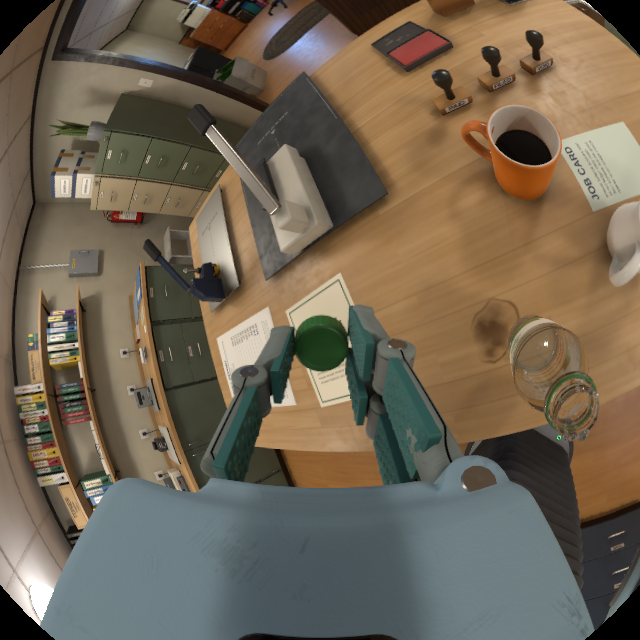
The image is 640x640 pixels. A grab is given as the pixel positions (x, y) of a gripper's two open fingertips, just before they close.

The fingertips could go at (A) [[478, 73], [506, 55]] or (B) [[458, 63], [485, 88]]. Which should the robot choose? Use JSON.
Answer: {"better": "A", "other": "misses"}

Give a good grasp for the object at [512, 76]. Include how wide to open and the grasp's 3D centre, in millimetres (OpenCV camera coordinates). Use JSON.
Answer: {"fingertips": [[478, 66], [508, 61]], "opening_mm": 48, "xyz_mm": [234, -345, 145]}

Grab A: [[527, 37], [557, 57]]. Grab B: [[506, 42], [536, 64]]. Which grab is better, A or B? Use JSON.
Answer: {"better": "A", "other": "misses"}

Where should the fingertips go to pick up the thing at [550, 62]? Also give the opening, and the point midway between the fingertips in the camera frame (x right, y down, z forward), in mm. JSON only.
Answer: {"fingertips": [[525, 51], [545, 45]], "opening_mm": 45, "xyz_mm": [296, -372, 89]}

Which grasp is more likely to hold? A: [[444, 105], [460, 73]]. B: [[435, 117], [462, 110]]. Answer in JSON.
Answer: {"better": "A", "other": "misses"}

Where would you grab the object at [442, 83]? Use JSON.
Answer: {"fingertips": [[429, 91], [464, 83]]}

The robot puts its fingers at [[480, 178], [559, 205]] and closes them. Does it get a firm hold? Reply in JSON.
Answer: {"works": false, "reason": "slips"}

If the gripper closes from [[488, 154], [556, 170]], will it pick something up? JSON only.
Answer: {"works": true}

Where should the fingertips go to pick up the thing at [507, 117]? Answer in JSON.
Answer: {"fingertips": [[488, 159], [556, 178]]}

